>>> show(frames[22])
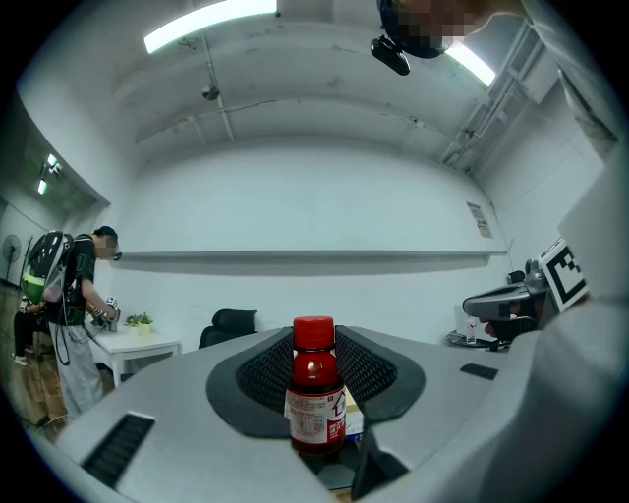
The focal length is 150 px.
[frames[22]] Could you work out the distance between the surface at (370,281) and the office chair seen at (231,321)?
about 1.08 metres
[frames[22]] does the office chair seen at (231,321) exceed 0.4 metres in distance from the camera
yep
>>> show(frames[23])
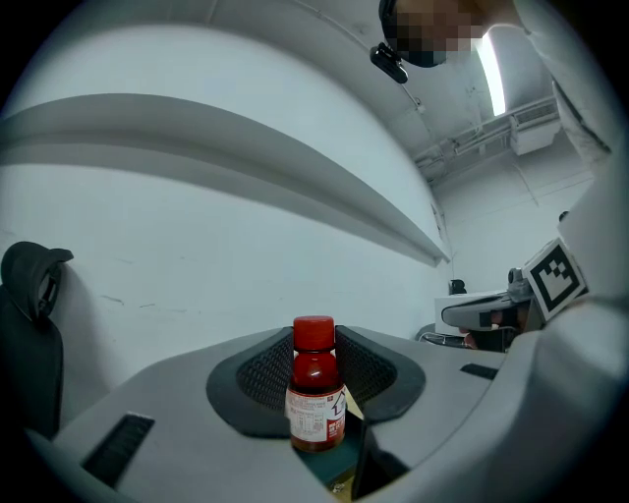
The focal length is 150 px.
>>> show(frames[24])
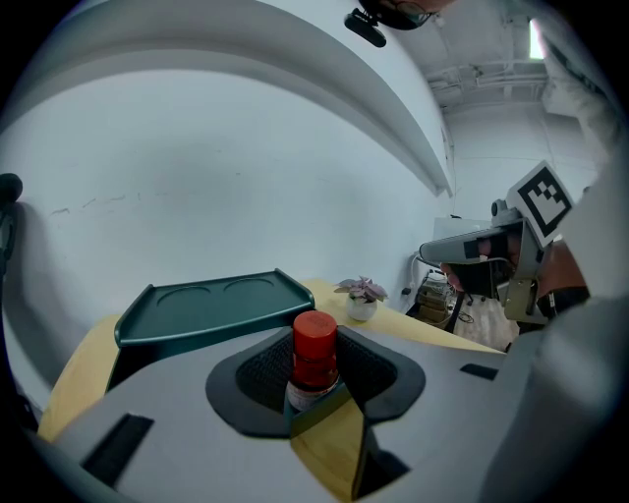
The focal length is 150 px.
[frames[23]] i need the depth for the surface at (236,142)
about 0.38 metres
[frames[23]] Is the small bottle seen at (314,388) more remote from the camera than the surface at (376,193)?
nope
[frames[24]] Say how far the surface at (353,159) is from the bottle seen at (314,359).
about 0.63 metres
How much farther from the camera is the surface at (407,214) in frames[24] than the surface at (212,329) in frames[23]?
0.59 metres
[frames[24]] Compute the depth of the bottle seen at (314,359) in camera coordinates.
about 0.10 metres
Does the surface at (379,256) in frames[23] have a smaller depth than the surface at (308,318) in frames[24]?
nope
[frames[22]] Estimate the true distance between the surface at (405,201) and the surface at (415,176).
about 0.59 metres
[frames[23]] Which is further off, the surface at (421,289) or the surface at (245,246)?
the surface at (421,289)
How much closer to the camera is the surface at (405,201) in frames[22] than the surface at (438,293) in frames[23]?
0.30 metres
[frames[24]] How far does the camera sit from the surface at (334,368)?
about 0.10 metres
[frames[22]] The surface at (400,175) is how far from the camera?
about 1.49 metres
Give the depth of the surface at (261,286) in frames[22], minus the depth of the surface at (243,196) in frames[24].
0.79 metres
